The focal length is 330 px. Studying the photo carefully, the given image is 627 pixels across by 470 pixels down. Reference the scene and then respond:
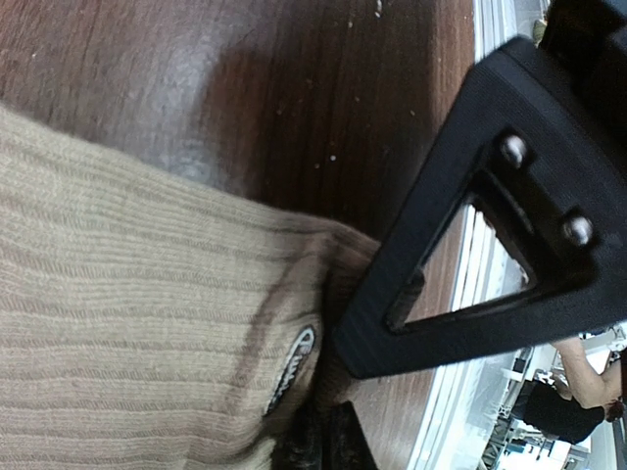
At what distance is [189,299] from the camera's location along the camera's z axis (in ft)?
0.198

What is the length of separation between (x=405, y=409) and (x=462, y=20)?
22.3 cm

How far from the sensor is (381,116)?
101 mm

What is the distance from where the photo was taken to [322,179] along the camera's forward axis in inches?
3.37

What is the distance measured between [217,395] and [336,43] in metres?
0.095

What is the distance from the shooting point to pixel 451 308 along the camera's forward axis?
0.181 metres

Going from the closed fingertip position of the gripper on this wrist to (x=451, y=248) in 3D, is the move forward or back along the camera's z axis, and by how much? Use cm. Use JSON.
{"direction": "forward", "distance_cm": 7.0}

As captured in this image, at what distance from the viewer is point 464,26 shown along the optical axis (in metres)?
0.152

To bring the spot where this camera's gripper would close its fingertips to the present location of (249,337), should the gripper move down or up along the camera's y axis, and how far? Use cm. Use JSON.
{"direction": "up", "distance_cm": 3.2}

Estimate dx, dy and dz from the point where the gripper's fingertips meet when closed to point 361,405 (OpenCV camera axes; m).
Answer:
(0.015, 0.012, 0.030)

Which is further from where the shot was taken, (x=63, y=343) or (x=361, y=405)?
(x=361, y=405)

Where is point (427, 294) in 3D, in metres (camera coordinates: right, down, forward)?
(0.050, 0.023, 0.150)

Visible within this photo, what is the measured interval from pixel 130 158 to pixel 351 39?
72 mm

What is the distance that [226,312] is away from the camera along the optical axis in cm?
6.7

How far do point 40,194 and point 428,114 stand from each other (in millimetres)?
133

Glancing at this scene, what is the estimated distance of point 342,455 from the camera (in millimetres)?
64

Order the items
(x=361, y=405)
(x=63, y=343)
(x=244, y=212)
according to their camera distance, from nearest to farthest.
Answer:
(x=63, y=343), (x=244, y=212), (x=361, y=405)

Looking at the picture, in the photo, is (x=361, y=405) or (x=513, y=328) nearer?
(x=513, y=328)

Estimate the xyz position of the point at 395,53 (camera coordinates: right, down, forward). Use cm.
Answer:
(2.6, -6.9, 10.3)

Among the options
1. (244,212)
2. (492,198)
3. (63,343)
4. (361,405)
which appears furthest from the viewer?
(361,405)

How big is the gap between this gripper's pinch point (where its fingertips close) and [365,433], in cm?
5.2

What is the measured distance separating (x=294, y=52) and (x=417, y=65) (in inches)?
2.68

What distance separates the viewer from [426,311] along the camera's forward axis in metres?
0.154

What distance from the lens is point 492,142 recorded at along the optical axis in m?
0.060

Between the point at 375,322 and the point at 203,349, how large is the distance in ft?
0.130

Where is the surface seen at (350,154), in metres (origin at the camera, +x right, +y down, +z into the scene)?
(0.008, -0.026, 0.092)

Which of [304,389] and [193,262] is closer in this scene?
[193,262]
